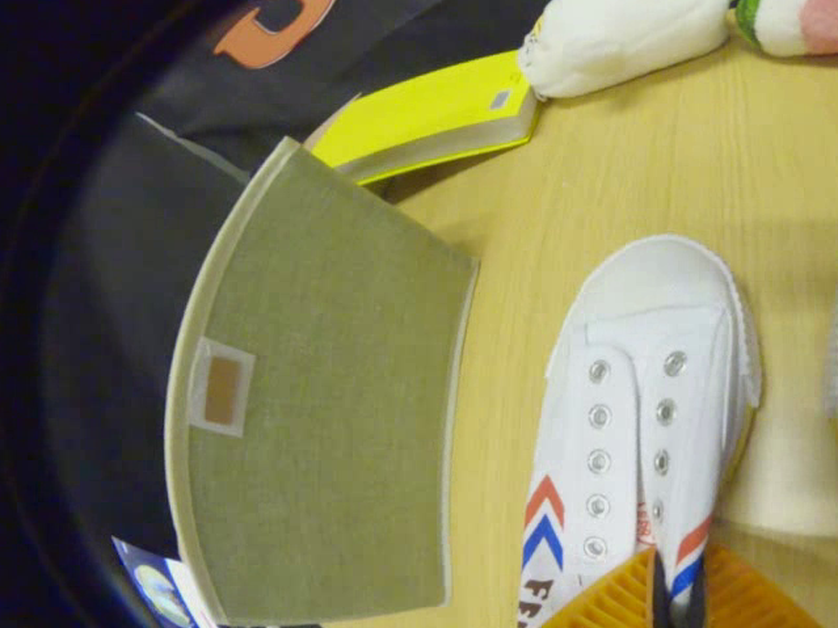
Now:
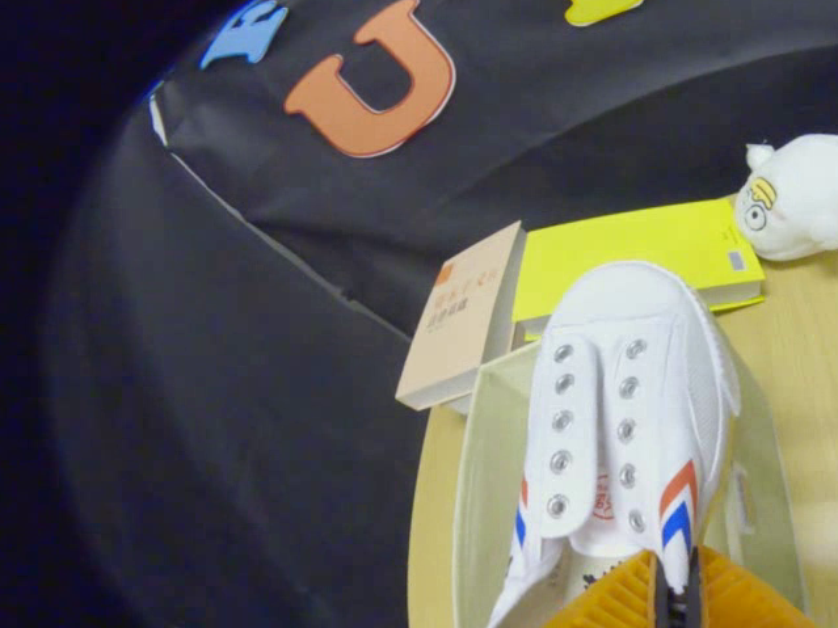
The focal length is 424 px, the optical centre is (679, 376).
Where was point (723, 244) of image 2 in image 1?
[501, 85]
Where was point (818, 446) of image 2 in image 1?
[494, 326]
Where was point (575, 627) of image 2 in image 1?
on the gripper
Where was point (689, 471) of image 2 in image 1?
moved
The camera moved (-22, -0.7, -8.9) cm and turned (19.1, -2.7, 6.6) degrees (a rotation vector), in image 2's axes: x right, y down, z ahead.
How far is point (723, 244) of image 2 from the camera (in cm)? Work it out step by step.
Same point in image 1: (501, 85)
Lens distortion: too large to triangulate
Depth by eye ≈ 43.5 cm
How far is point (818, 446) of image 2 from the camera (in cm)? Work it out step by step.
Same point in image 1: (494, 326)
Lens distortion: too large to triangulate
Depth by eye ≈ 33.8 cm
